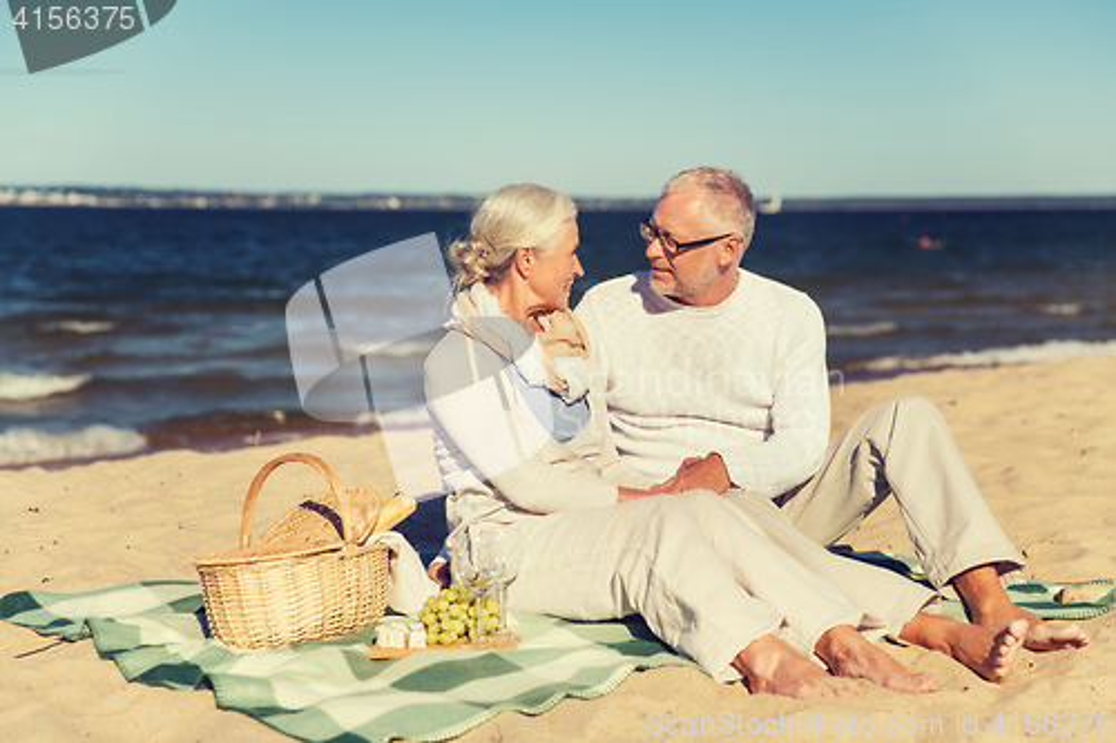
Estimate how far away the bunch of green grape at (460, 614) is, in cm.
308.6
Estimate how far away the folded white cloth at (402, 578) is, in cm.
345.1
